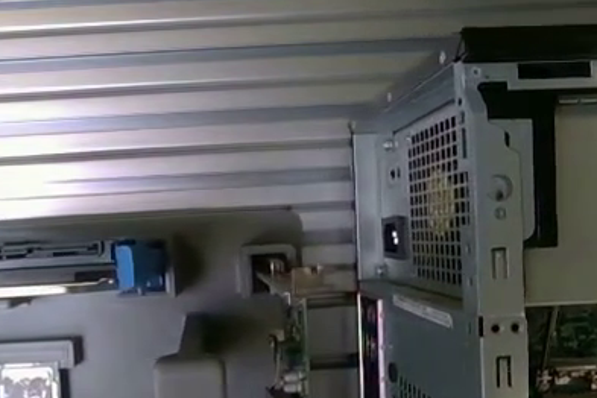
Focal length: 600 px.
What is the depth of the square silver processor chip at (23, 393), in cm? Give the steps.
Physical size ≈ 3.6 cm
Edge pixels: (0, 395), (60, 392)
Size in pixels = √((60 - 0)² + (395 - 392)²) = 60 px
Distance = focal length · physical size / size in pixels = 600 · 3.6 / 60 = 36.0 cm
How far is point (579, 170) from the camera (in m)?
0.224
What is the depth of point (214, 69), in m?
0.379
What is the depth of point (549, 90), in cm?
21.3
